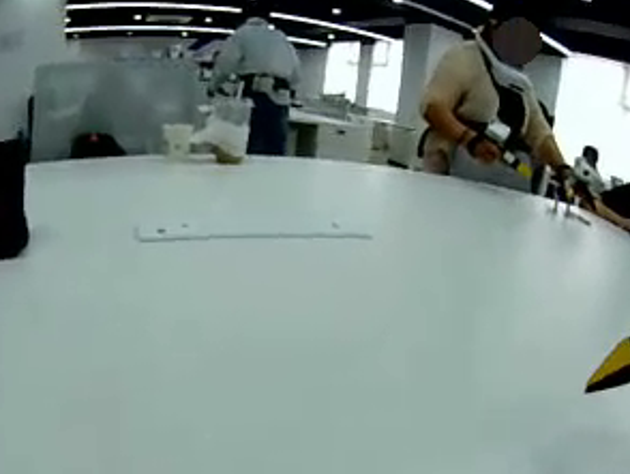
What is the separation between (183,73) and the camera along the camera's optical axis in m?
1.146

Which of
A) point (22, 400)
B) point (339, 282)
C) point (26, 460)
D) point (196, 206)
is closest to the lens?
point (26, 460)

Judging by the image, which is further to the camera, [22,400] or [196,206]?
[196,206]

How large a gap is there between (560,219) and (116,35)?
19.971 feet

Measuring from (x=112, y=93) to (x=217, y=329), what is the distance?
0.981 m

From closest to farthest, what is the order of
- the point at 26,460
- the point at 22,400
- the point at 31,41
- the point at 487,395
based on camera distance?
the point at 26,460 < the point at 22,400 < the point at 487,395 < the point at 31,41

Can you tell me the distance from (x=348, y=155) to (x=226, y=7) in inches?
137.14

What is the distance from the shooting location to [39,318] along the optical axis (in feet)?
0.991

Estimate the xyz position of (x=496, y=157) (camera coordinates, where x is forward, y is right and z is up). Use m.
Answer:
(1.433, 0.607, 0.291)

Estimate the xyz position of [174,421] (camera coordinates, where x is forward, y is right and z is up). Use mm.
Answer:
(226, -77, -101)

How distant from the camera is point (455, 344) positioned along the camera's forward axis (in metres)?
0.371

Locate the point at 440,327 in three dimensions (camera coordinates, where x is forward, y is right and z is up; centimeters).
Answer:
(39.8, 11.6, -7.7)

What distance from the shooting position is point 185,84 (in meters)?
1.146

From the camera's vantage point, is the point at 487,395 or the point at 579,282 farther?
the point at 579,282

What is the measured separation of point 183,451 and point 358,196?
690mm

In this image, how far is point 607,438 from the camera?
0.277 meters

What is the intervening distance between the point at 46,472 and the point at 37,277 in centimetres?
24.9

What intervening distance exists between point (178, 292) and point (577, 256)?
0.793 metres

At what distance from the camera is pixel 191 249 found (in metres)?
0.479

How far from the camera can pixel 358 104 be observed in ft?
20.226

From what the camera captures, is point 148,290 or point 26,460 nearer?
point 26,460

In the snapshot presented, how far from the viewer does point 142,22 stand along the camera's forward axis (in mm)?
5548

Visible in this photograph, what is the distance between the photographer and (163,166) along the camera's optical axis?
91.2 cm
